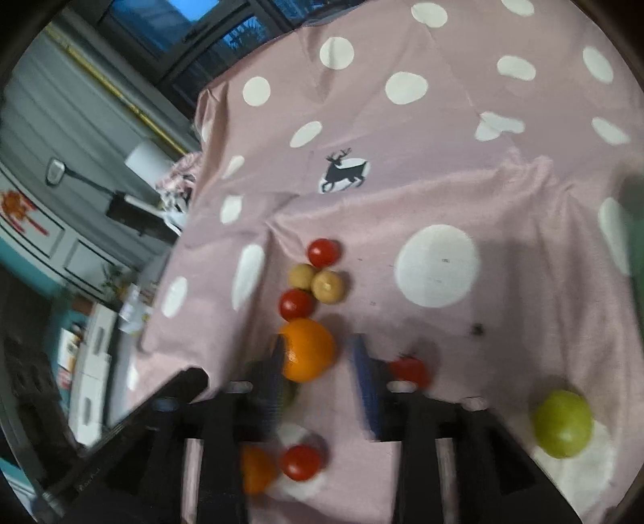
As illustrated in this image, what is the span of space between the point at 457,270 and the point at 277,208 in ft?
0.662

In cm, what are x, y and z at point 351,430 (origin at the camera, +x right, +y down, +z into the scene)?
(2.1, 10.6, 14.8)

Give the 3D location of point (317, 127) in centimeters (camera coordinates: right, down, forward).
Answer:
(-0.6, -26.5, 38.6)

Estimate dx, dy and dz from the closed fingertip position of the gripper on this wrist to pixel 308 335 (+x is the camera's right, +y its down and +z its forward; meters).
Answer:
(-0.010, 0.002, 0.029)

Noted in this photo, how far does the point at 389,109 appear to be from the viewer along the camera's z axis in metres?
0.294

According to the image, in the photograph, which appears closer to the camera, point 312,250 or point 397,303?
point 397,303

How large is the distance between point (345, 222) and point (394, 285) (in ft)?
0.245

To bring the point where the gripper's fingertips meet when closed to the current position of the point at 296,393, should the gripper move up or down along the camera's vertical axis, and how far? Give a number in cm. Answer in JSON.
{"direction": "down", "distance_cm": 5.6}

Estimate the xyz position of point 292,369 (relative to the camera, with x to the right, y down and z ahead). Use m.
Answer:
(-0.019, 0.062, 0.156)

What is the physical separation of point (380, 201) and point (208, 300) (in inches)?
9.45

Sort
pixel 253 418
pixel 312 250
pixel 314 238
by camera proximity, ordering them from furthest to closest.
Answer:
pixel 314 238, pixel 312 250, pixel 253 418

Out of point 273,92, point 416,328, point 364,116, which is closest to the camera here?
point 416,328

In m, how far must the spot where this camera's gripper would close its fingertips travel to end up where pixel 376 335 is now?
0.062

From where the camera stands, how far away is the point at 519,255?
0.137 meters

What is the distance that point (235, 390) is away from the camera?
75mm

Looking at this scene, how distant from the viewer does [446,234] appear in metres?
0.183

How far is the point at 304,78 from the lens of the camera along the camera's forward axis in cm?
36.7

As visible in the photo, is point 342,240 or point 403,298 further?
point 342,240

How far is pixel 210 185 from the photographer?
21.07 inches

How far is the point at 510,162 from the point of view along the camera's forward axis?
0.138 metres

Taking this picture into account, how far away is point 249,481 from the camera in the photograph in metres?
0.126

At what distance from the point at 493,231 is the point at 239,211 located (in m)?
0.336

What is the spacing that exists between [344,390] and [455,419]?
0.369ft

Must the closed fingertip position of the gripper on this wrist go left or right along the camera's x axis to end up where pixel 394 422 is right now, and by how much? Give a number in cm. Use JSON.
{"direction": "right", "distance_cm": 2.2}

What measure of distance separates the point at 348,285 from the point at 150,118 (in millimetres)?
1191

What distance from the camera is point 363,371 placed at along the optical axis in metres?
0.091

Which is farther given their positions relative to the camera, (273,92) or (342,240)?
(273,92)
